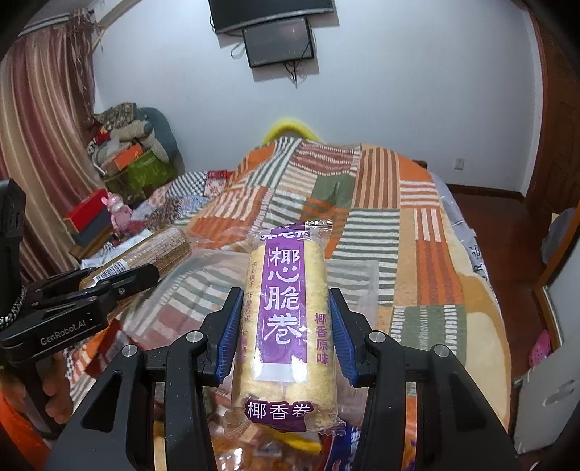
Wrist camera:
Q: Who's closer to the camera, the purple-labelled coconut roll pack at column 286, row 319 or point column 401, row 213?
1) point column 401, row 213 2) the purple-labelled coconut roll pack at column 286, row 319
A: 2
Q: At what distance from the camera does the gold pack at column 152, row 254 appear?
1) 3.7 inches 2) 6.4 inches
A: 2
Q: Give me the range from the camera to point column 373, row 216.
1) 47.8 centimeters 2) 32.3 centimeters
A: 1
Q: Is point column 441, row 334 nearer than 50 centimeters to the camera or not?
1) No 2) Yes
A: 2
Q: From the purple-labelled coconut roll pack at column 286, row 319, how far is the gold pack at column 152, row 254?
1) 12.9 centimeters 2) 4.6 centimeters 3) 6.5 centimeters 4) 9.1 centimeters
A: 1
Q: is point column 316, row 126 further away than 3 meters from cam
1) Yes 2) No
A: 2
